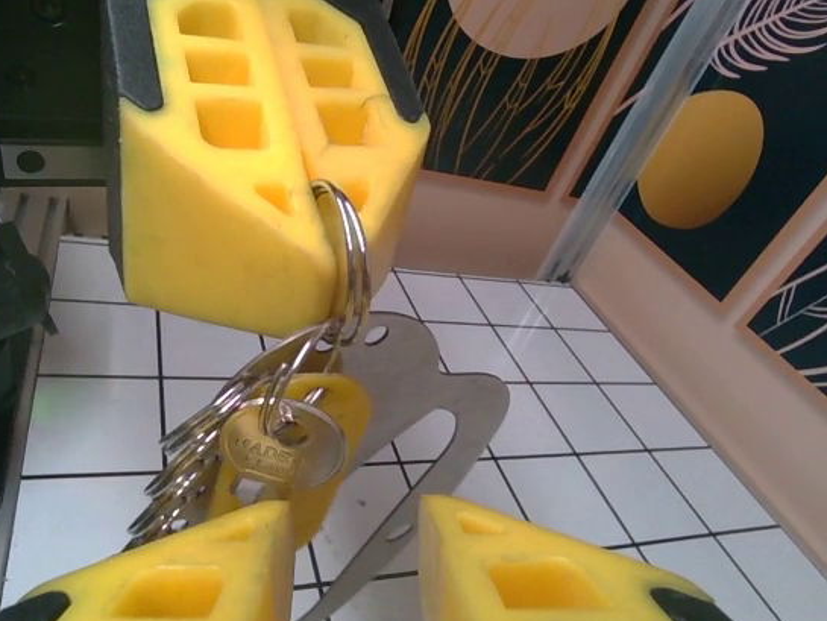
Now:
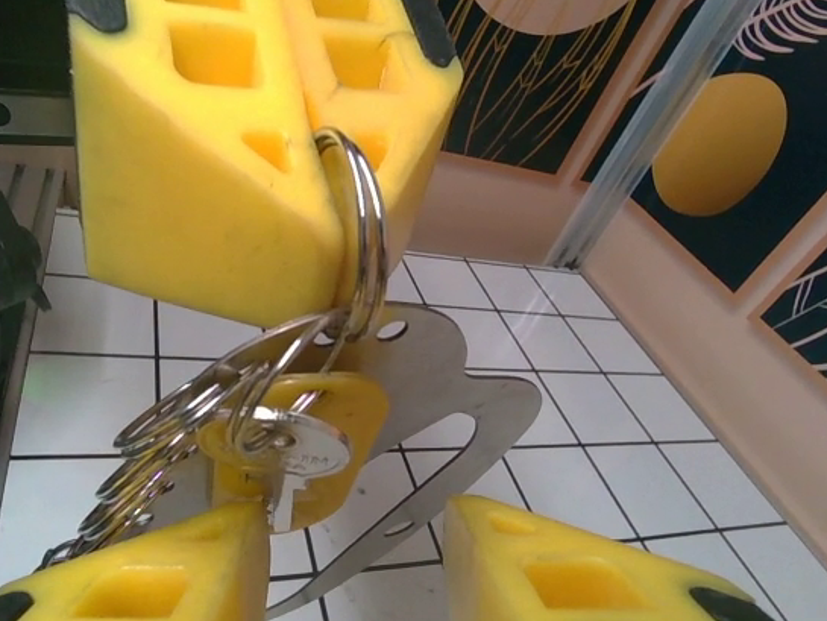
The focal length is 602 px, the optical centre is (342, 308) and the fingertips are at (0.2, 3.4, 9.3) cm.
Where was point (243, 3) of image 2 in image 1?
[251, 79]
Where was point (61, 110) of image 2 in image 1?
[87, 156]
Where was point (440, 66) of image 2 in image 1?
[411, 121]
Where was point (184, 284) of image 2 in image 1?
[211, 305]
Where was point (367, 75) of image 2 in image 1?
[352, 131]
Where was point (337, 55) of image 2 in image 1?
[327, 117]
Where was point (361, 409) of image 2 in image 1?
[352, 408]
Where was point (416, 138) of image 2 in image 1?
[392, 183]
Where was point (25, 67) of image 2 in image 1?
[58, 122]
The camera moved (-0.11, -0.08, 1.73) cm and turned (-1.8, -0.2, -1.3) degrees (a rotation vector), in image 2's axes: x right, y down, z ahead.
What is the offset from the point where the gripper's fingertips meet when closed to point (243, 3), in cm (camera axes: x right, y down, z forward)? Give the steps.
Match in image 1: (251, 79)
Lens distortion: small
With the camera's turn undone = (251, 79) rotated by (1.8, 0.2, 1.3) degrees = (258, 55)
Disparity in y = 55 - 3 = 52 px
Pixels from centre = 55 - 308 = -253 px
Depth = (focal length * move down - pixels from centre * move ahead) / disparity = (602 * (-0.08) - (-253) * 1.73) / 52 = (-48.16 - (-437.69)) / 52 = 389.53 / 52 = 7.5 cm
Right of the camera = (x - centre x) * depth / focal length = (243 - 342) * 7.5 / 602 = -1.2 cm
Down from the camera = (y - centre y) * depth / focal length = (3 - 308) * 7.5 / 602 = -3.8 cm
Offset = (right, down, depth) - fingertips = (-1.2, -3.8, 7.5) - (0.2, 3.4, 9.3) = (-1.4, -7.2, -1.8) cm
Between the fingers? no
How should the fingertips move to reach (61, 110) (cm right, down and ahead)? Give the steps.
Match in image 1: (87, 156)
Lens distortion: small
With the camera's turn undone = (87, 156) rotated by (1.8, 0.2, 1.3) degrees = (91, 130)
Disparity in x = 91 - 61 = 30 px
Pixels from centre = 91 - 342 = -251 px
Depth = (focal length * move right - pixels from centre * move ahead) / disparity = (602 * (-0.11) - (-251) * 1.73) / 30 = (-66.22 - (-434.23)) / 30 = 368.01 / 30 = 12.3 cm
Right of the camera = (x - centre x) * depth / focal length = (61 - 342) * 12.3 / 602 = -5.7 cm
Down from the camera = (y - centre y) * depth / focal length = (110 - 308) * 12.3 / 602 = -4.0 cm
Offset = (right, down, depth) - fingertips = (-5.7, -4.0, 12.3) - (0.2, 3.4, 9.3) = (-5.9, -7.4, 3.0) cm
Between the fingers? no
